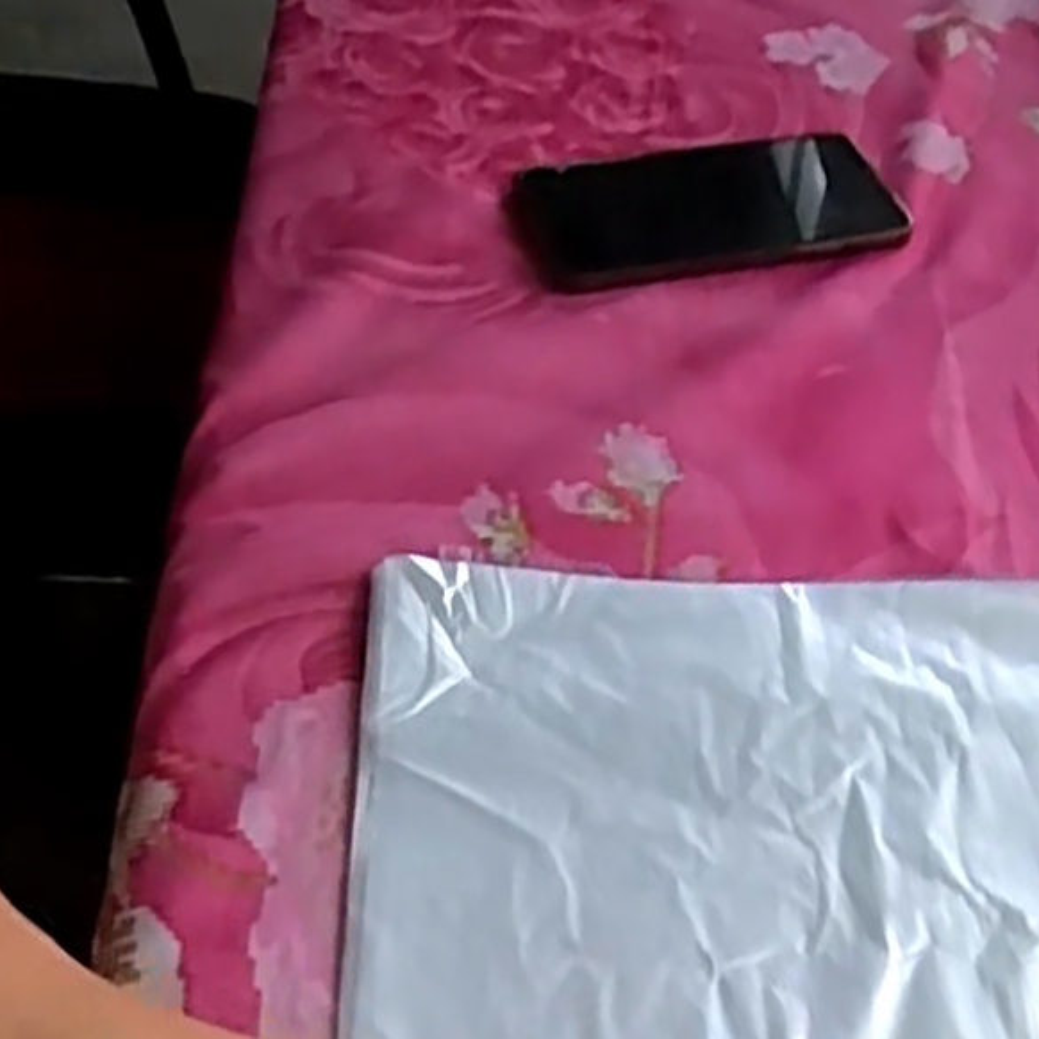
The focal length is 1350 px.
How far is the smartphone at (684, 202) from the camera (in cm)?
60.0
